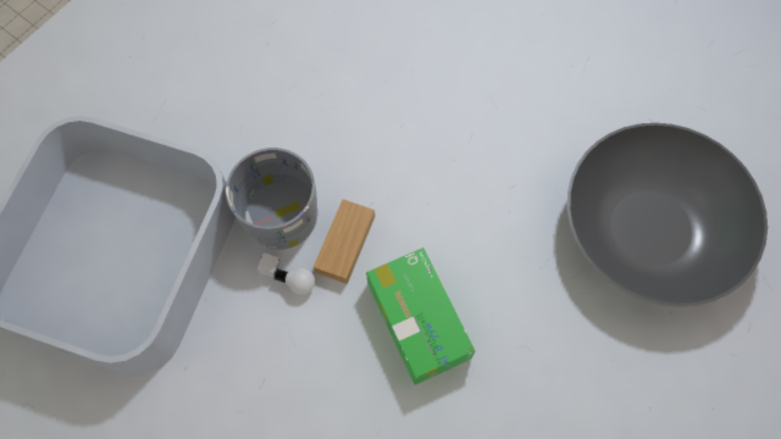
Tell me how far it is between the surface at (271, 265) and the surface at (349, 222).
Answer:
8.6 cm
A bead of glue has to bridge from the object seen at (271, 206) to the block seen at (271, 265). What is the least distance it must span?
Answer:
0.9 cm
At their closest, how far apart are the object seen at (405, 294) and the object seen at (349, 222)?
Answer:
1.8 cm
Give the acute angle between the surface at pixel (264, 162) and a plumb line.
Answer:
3 deg
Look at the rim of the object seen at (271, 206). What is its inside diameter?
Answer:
7.8 cm
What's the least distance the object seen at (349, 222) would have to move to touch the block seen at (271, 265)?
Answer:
3.4 cm
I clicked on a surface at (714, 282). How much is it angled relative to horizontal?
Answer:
52 deg
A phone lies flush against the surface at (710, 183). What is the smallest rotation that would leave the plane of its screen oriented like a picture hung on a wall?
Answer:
45 deg
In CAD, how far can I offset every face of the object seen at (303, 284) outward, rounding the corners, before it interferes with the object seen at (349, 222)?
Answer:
0.4 cm
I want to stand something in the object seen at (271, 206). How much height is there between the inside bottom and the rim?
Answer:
6.5 cm
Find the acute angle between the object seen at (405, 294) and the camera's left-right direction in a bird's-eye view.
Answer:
65 deg
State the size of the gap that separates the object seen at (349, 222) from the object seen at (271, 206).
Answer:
1.7 cm
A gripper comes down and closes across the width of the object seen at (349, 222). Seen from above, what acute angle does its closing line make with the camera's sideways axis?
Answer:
21 deg
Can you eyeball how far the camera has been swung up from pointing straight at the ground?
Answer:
21 deg
